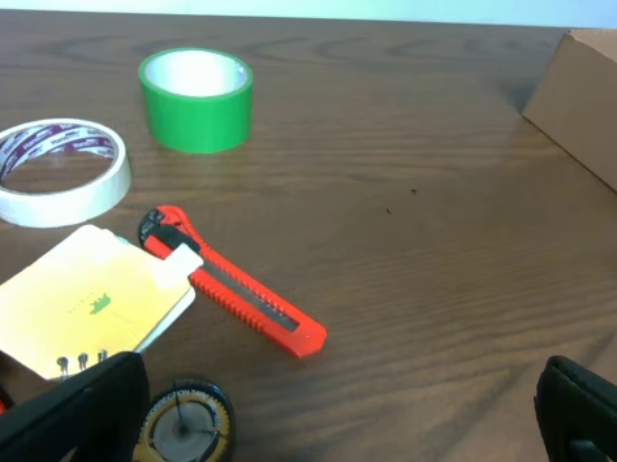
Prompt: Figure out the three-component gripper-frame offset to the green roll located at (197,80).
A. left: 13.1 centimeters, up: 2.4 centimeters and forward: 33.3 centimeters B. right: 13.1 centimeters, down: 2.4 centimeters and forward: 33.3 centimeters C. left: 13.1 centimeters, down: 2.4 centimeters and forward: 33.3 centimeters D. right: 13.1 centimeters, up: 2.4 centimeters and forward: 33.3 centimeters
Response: A

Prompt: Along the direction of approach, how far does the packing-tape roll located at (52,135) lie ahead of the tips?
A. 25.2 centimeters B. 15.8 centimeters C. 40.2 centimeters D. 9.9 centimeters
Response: A

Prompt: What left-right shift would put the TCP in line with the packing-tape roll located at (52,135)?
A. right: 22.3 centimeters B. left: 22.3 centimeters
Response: B

